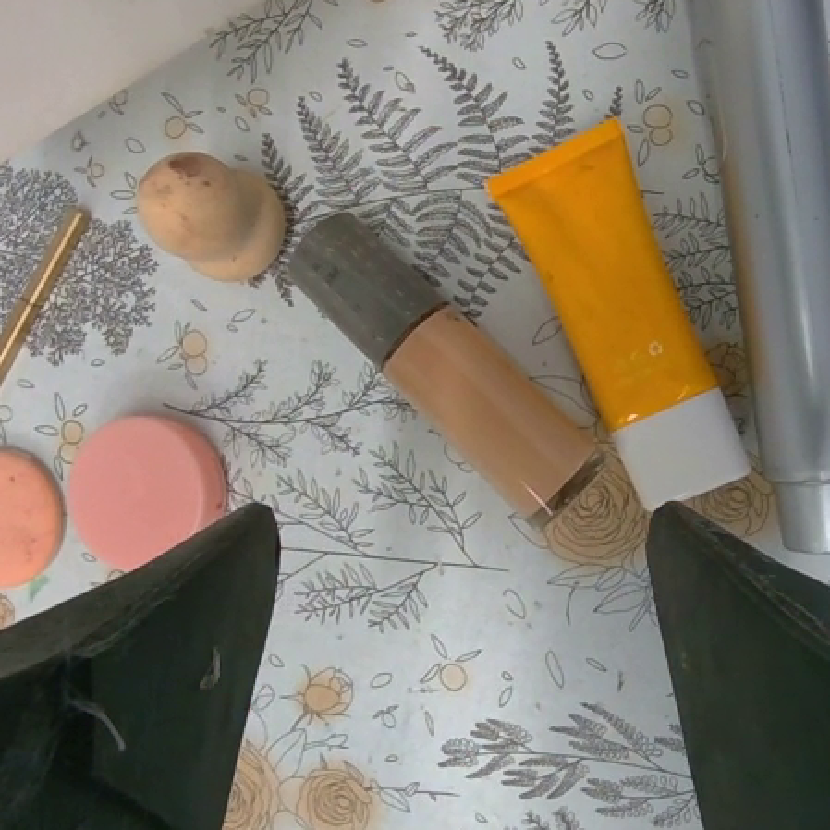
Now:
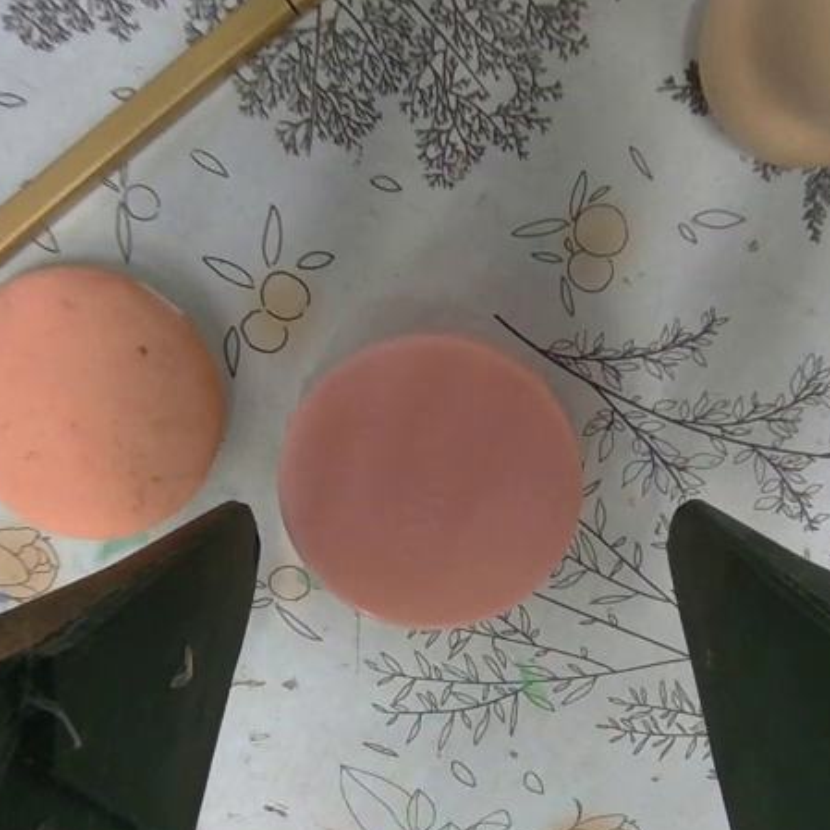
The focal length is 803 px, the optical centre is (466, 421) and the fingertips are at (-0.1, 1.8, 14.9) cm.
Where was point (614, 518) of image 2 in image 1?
[255, 486]
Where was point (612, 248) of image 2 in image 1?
[202, 349]
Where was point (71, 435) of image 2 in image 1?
out of view
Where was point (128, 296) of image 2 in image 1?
[3, 456]
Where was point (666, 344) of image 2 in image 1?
[244, 385]
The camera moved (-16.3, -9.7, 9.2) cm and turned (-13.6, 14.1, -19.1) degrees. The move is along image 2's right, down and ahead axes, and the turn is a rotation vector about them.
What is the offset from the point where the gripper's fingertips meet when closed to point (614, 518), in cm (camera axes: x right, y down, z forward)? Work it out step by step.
In image 1: (255, 486)
Lens distortion: small
With the camera's turn undone = (255, 486) rotated by (13.6, -14.1, 19.1) degrees = (43, 175)
Shift in x = 43 − 614 = -571 px
Pixels from centre = 43 − 466 = -423 px
Depth = (focal length × move right − pixels from centre × move ahead) ÷ shift = (803 × (-16.3) − (-423) × 9.2) ÷ (-571) = (-13088.9 − (-3891.6)) ÷ (-571) = -9197.3 ÷ (-571) = 16.1 cm
Right of the camera = (x − centre x) × depth ÷ focal length = (614 − 466) × 16.1 ÷ 803 = 3.0 cm
Down from the camera = (y − centre y) × depth ÷ focal length = (518 − 421) × 16.1 ÷ 803 = 1.9 cm
From the fingertips = (right, down, depth) − fingertips = (3.0, 1.9, 16.1) − (-0.1, 1.8, 14.9) = (3.1, 0.1, 1.2) cm
Is that point where the fingertips would close? maybe
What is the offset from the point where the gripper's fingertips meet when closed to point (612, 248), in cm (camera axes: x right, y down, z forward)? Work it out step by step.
In image 1: (202, 349)
Lens distortion: small
With the camera's turn undone = (202, 349) rotated by (13.6, -14.1, 19.1) degrees = (16, -9)
Shift in x = 16 − 612 = -596 px
Pixels from centre = 16 − 466 = -450 px
Depth = (focal length × move right − pixels from centre × move ahead) ÷ shift = (803 × (-16.3) − (-450) × 9.2) ÷ (-596) = (-13088.9 − (-4140)) ÷ (-596) = -8948.9 ÷ (-596) = 15.0 cm
Right of the camera = (x − centre x) × depth ÷ focal length = (612 − 466) × 15.0 ÷ 803 = 2.7 cm
Down from the camera = (y − centre y) × depth ÷ focal length = (248 − 421) × 15.0 ÷ 803 = -3.2 cm
From the fingertips = (right, down, depth) − fingertips = (2.7, -3.2, 15.0) − (-0.1, 1.8, 14.9) = (2.8, -5.0, 0.1) cm
Is that point where the fingertips would close? no
